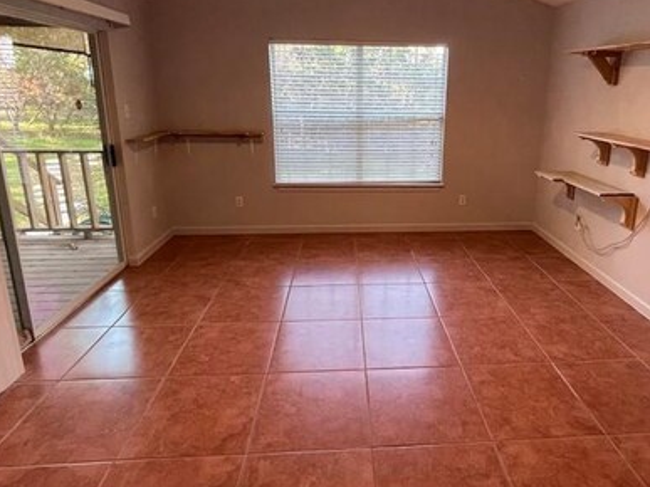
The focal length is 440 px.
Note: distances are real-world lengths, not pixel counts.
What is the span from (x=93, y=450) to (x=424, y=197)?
11.0ft

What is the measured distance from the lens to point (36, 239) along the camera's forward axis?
447 centimetres

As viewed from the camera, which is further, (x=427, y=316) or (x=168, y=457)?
(x=427, y=316)

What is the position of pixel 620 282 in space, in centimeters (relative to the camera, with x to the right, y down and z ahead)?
(216, 29, 300)

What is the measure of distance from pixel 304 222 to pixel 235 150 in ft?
3.24

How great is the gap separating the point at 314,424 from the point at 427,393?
0.56m

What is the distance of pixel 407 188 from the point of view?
14.5ft

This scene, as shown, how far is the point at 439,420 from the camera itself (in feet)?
6.65

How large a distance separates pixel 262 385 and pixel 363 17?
3.23 meters

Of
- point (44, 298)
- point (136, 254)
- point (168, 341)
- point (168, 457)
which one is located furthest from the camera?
point (136, 254)

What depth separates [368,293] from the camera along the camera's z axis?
10.7ft

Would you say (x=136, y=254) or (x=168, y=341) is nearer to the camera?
(x=168, y=341)

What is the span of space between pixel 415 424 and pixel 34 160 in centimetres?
401

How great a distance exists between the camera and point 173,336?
2.88 meters

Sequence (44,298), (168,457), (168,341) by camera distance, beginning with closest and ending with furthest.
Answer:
(168,457)
(168,341)
(44,298)

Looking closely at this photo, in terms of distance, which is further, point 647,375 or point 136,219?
point 136,219

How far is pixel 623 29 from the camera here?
2.72m

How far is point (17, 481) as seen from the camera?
195 cm

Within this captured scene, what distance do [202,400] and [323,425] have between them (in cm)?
62

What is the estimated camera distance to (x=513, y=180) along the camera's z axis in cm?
431

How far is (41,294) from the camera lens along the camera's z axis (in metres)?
3.44

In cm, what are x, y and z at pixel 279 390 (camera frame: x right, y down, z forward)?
(-20, 70, 232)

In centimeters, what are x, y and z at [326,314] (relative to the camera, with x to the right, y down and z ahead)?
(4, 45, 300)
